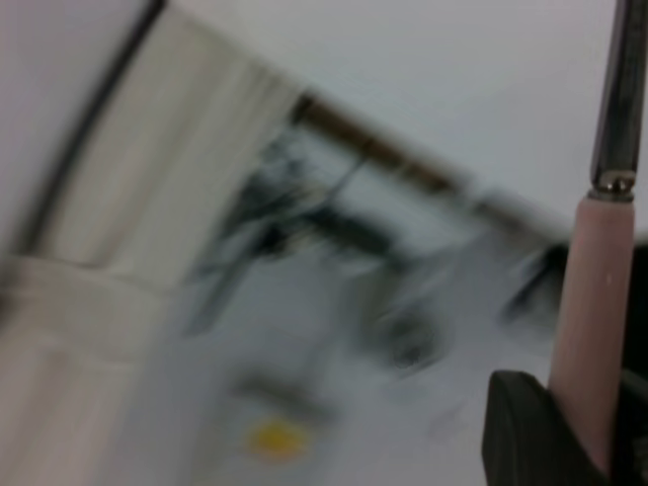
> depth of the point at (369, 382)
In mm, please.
2785 millimetres
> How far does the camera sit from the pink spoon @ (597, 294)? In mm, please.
114 millimetres
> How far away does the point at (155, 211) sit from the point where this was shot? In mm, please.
727 millimetres
